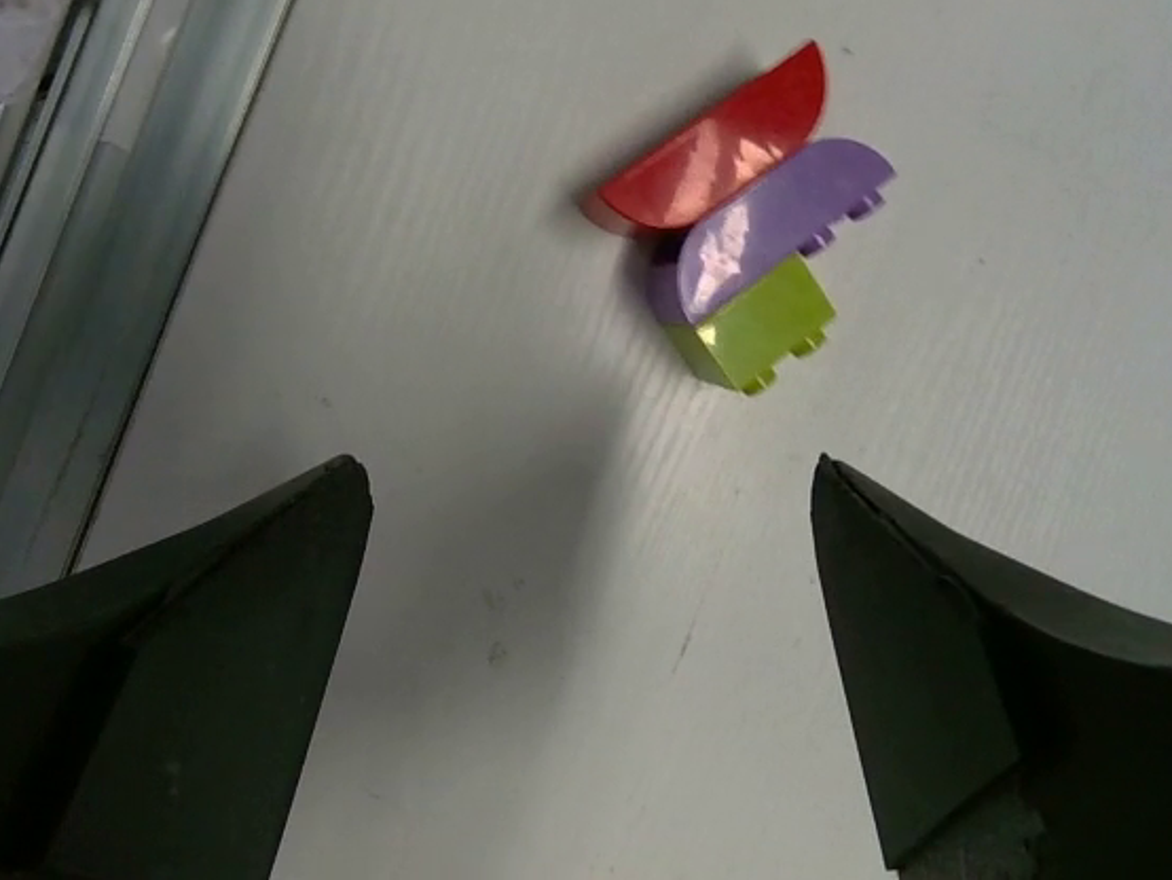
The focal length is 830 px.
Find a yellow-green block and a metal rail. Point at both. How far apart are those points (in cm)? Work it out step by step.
Yellow-green block: at (758, 326), depth ≈ 19.8 cm
Metal rail: at (157, 140), depth ≈ 19.9 cm
Offset across the image ≈ 15.2 cm
Depth offset = 19.9 - 19.8 = 0.1 cm
Total distance = sqrt(offset across the image^2 + depth offset^2) = sqrt(15.2^2 + 0.1^2) = 15.2 cm
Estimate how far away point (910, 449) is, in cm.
24.3
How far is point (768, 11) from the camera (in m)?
0.222
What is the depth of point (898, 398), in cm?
24.1
